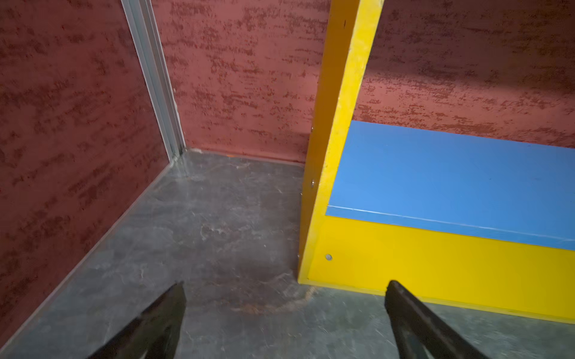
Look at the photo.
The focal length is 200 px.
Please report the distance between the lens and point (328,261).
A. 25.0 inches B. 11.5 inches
B
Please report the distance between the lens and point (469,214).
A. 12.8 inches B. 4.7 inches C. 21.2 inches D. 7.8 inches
D
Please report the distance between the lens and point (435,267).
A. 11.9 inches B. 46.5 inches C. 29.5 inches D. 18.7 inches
A
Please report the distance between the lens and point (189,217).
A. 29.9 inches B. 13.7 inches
B
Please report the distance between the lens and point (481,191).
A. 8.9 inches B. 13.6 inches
A
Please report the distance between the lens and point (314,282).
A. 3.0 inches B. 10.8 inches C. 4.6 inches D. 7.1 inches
B
